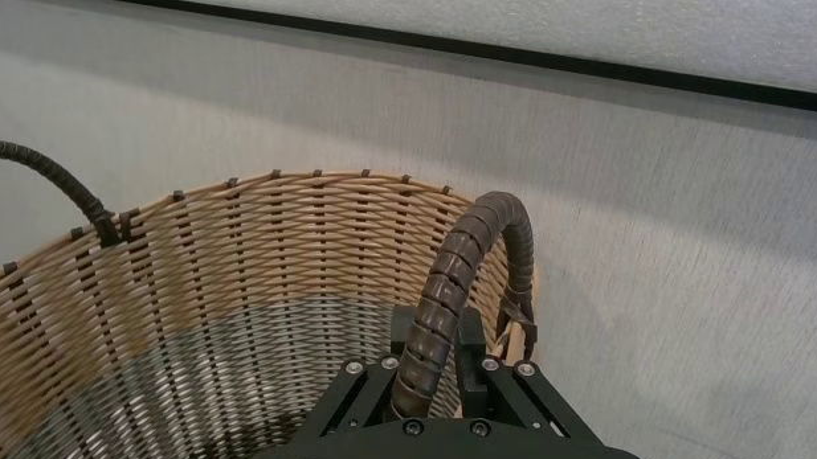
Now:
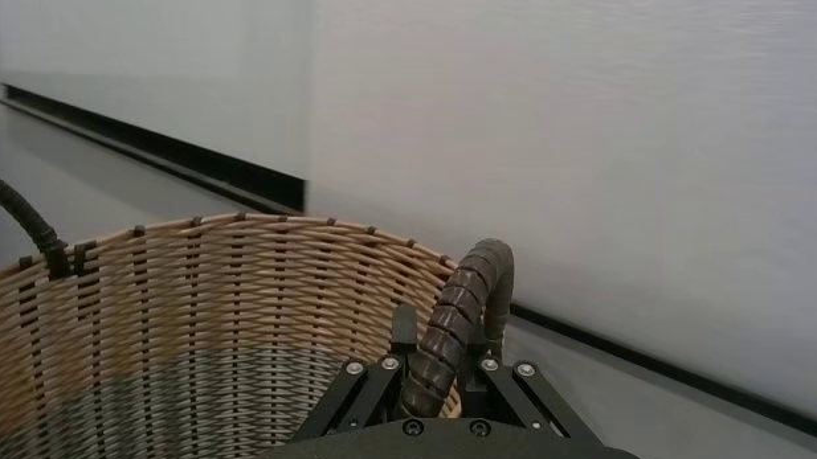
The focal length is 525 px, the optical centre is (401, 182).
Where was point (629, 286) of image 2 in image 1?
[722, 9]
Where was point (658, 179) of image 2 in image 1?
out of view
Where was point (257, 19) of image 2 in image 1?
out of view
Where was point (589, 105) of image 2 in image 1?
out of view
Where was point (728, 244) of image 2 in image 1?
out of view
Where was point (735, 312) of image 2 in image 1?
out of view
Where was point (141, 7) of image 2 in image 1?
out of view
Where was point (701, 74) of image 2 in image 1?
out of view
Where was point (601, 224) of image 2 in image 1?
out of view
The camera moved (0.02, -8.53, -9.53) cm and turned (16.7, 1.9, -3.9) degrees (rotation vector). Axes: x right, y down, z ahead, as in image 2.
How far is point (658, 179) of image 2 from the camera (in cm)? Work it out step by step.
Match in image 1: out of view, so can't triangulate
Depth ≈ 41.8 cm
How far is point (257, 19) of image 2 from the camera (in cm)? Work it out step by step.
Match in image 1: out of view, so can't triangulate
Depth ≈ 58.8 cm
